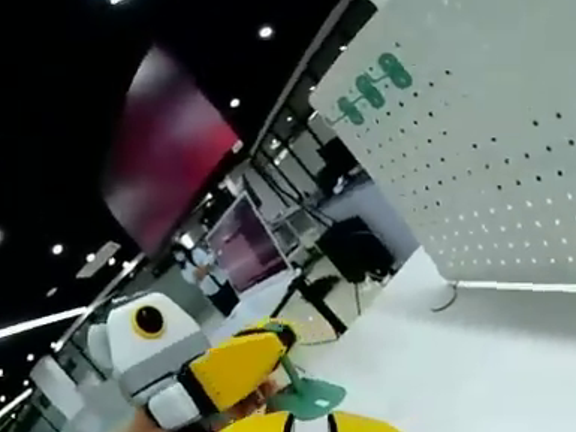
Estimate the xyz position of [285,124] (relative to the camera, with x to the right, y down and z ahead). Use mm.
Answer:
(-66, -1591, 5342)

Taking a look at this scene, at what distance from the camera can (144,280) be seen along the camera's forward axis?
5.631 metres

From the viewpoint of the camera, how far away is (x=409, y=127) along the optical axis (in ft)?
1.100

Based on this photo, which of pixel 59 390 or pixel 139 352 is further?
pixel 59 390

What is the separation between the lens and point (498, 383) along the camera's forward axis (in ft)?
0.786

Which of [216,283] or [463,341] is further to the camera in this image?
[216,283]

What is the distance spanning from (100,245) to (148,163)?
194.44 inches

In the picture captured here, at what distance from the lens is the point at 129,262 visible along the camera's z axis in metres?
5.619

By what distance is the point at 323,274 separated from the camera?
3.937 metres

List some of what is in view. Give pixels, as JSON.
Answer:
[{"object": "plate", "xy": [314, 399]}]

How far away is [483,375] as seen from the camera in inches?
10.39

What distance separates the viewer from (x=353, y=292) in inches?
112.05

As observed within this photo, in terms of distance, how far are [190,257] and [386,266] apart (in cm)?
266.5

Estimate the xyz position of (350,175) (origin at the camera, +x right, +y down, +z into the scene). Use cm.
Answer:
(59.9, -39.9, 300.7)

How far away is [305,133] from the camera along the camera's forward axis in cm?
511.9

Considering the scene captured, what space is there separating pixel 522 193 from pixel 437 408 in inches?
9.93

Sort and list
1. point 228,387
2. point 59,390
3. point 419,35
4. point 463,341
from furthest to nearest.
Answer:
point 59,390 → point 463,341 → point 419,35 → point 228,387

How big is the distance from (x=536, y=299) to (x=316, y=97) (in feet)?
1.304
